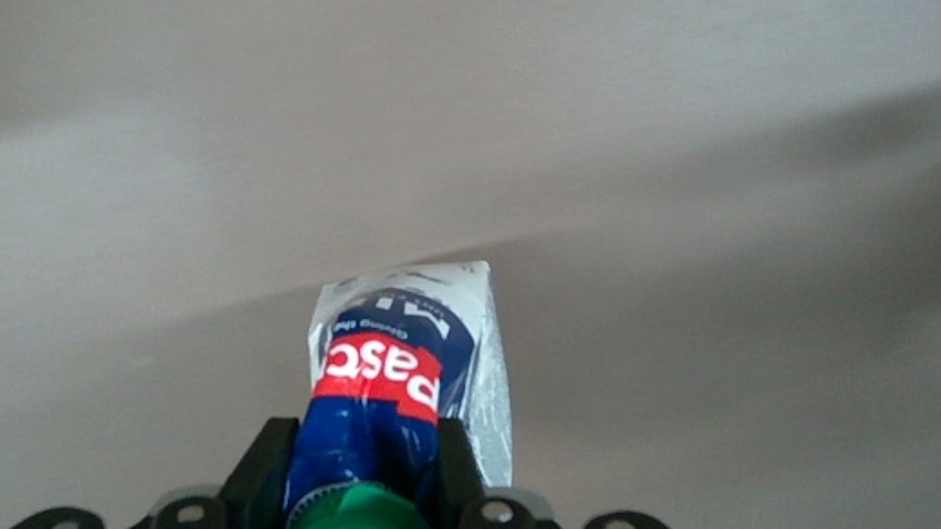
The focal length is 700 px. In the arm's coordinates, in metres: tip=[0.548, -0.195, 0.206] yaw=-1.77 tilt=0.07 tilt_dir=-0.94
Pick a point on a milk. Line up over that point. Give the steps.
Milk: at (411, 368)
Going straight down, the gripper lands at: (361, 485)
Offset right in the picture ≈ 0.012 m
Offset up in the picture ≈ 0.026 m
Picture right, in the arm's axes = (cos(yaw), sin(yaw)) = (cos(-1.77), sin(-1.77)) = (-0.198, -0.980)
Picture up, in the arm's axes = (-sin(yaw), cos(yaw)) = (0.980, -0.198)
Move = offset right × picture right + offset up × picture up = 0.012 × (-0.198, -0.980) + 0.026 × (0.980, -0.198) = (0.023, -0.017) m
Goal = tip + move = (0.548, -0.195) + (0.023, -0.017) = (0.571, -0.212) m
Length of the move = √(0.023² + (-0.017)²) = 0.029 m
Lined up to begin with (within 0.02 m)? 0.029 ≥ 0.02, so no
